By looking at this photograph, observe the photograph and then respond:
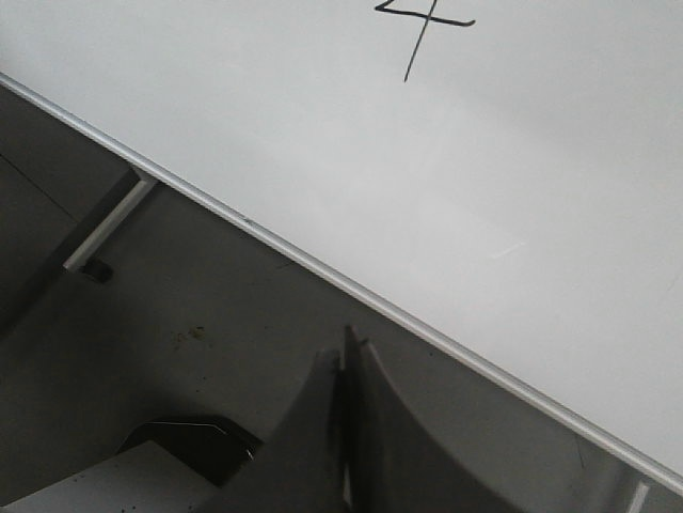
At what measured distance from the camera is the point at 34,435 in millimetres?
1070

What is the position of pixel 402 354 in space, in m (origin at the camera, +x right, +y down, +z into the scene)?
(0.118, 0.223, 1.072)

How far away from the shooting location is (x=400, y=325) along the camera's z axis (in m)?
0.499

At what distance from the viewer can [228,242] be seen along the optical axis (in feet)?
3.928

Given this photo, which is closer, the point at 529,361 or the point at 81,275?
the point at 529,361

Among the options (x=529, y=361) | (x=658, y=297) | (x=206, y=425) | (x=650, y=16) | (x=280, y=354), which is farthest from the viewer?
(x=280, y=354)

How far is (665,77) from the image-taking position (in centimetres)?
30.4

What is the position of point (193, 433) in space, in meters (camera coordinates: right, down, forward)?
(-0.278, 0.344, 0.964)

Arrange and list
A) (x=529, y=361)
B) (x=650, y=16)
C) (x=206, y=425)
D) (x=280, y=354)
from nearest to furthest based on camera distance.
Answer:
(x=650, y=16) < (x=529, y=361) < (x=206, y=425) < (x=280, y=354)

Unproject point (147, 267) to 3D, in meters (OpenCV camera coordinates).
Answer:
(-0.448, 0.051, 1.188)

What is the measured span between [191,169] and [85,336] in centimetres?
76.0

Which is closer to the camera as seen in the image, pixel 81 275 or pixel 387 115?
pixel 387 115

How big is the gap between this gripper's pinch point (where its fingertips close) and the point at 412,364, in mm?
980

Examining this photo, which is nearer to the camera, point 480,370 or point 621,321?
point 621,321

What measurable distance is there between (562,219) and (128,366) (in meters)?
0.998

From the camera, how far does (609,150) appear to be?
0.337 metres

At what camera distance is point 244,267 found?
3.846 ft

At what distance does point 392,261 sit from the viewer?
0.476 metres

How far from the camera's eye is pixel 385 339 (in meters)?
1.086

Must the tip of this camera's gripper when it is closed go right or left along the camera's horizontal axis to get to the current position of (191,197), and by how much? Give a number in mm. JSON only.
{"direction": "left", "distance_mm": 167}

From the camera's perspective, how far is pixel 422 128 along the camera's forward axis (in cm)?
39.8

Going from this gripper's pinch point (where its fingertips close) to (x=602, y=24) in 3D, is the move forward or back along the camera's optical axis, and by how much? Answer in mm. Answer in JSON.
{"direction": "forward", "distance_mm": 192}

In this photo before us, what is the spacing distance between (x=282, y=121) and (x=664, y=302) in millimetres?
330

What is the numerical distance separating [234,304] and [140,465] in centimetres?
41.3

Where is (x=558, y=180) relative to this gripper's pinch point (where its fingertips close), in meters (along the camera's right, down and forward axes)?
(0.147, -0.077, 0.245)

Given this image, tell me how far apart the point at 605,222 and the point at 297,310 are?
0.832 m

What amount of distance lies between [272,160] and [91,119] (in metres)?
0.260
